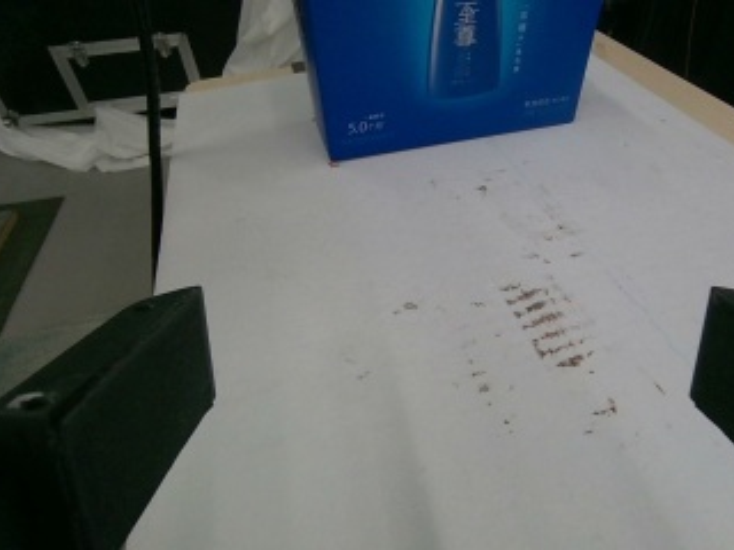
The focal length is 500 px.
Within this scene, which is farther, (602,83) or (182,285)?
(602,83)

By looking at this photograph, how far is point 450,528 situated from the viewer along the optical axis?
0.22 metres

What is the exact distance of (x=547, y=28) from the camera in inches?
16.07

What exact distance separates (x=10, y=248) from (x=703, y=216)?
173.1 cm

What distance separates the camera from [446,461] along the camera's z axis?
24.4 centimetres

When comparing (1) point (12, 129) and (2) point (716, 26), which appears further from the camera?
(1) point (12, 129)

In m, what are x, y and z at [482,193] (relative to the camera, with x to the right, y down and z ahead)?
(0.096, -0.067, 0.404)

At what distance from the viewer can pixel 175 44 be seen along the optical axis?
1.77 meters

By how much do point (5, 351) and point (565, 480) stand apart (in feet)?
1.52

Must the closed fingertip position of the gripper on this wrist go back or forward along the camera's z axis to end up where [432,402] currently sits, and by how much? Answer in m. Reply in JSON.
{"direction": "forward", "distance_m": 0.157}

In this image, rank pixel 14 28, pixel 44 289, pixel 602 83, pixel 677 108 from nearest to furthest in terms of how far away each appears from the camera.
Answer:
1. pixel 677 108
2. pixel 602 83
3. pixel 44 289
4. pixel 14 28

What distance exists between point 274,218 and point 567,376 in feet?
0.81

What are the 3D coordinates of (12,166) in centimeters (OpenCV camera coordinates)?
(-126.7, -39.2, 188.1)

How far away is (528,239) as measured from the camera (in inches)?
14.06

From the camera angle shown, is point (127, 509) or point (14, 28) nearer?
point (127, 509)

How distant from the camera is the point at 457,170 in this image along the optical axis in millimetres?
432

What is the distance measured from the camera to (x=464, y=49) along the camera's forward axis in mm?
408

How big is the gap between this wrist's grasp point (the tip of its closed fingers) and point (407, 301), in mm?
213

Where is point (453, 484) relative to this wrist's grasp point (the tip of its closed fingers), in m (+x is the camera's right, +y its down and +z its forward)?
(0.024, 0.094, 0.123)

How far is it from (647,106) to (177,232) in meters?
0.47

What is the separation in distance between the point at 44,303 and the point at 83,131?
2.728 feet

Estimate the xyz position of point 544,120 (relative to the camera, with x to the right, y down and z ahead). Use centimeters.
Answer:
(17.2, -15.0, 46.9)

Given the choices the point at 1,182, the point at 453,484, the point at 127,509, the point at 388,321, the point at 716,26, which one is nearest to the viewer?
the point at 127,509

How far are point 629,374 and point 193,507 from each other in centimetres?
23.6

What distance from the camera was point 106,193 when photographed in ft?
5.57

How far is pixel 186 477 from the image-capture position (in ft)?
0.82

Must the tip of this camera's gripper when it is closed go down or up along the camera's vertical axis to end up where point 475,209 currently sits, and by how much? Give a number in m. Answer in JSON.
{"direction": "up", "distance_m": 0.058}
